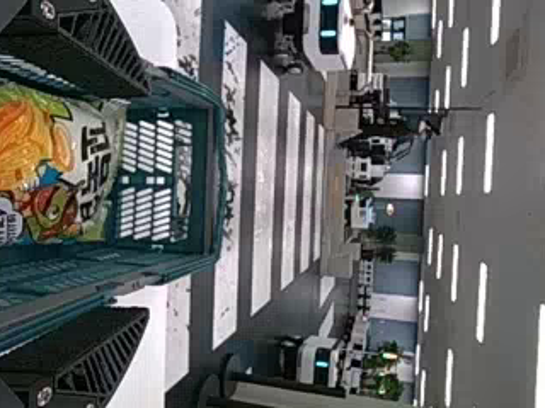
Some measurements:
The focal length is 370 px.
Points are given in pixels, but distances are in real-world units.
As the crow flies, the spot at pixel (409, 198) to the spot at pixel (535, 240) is 9.39 m.
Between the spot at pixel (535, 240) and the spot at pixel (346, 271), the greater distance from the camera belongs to the spot at pixel (346, 271).
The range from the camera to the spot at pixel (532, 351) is 3.74 m.
